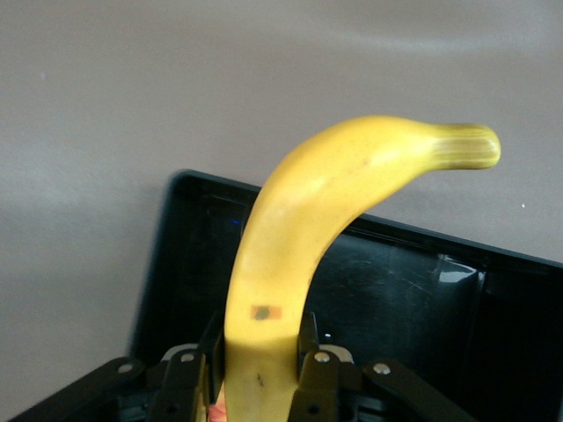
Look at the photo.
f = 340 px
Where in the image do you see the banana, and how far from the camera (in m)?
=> (299, 229), 0.13 m
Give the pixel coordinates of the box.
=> (396, 290)
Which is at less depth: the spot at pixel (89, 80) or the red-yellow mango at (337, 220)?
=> I can't spot any red-yellow mango.
